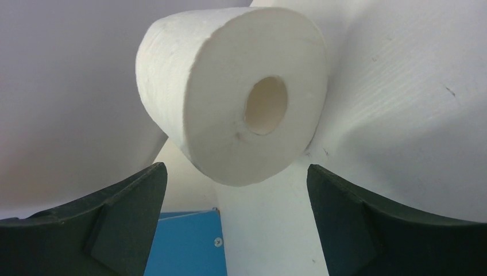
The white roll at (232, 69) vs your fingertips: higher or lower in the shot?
The white roll at (232, 69) is higher in the shot.
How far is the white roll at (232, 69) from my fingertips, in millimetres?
Looks like 60 millimetres.
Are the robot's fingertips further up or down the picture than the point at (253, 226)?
The robot's fingertips are further up in the picture.
